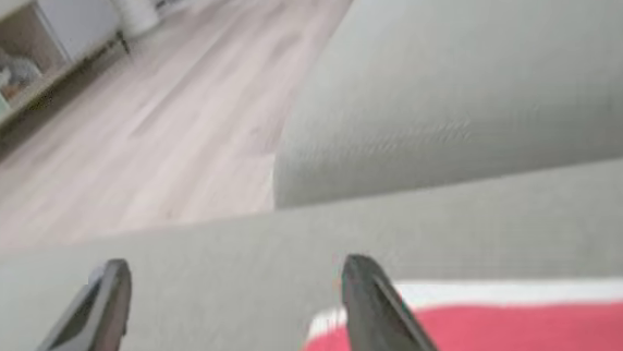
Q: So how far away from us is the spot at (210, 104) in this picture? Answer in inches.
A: The spot at (210, 104) sits about 69.7 inches away.
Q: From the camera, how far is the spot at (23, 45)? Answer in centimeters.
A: I'd say 257.0 centimeters.
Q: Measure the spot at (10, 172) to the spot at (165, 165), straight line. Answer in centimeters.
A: Somewhere around 91.5 centimeters.
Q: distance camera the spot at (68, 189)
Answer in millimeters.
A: It's about 1627 millimeters away.
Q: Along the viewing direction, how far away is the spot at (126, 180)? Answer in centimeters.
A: I'd say 151.0 centimeters.
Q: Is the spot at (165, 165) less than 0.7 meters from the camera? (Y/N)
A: N
